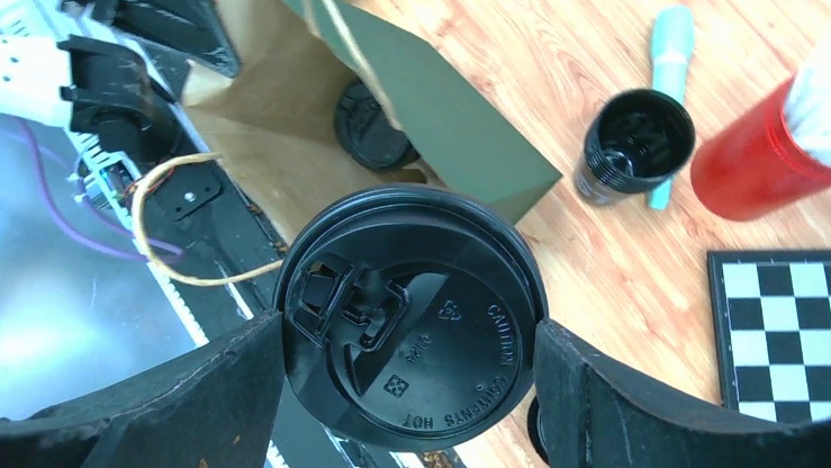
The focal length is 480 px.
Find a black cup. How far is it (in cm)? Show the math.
Location: (640, 140)
Edges: (583, 196), (677, 101)
Apparent span = sqrt((677 - 583)^2 + (196 - 101)^2) = 134 px
Physical span ≈ 12.6 cm
Depth = focal length * physical span / apparent span = 480 * 12.6 / 134 = 45.1 cm
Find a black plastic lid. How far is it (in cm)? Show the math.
Location: (411, 295)
Edges: (380, 445), (436, 189)
Apparent span = sqrt((436 - 380)^2 + (445 - 189)^2) = 262 px
Physical span ≈ 8.0 cm
Depth = focal length * physical span / apparent span = 480 * 8.0 / 262 = 14.7 cm
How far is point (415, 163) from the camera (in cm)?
46.3
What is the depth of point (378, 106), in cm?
44.2
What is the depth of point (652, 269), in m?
0.538
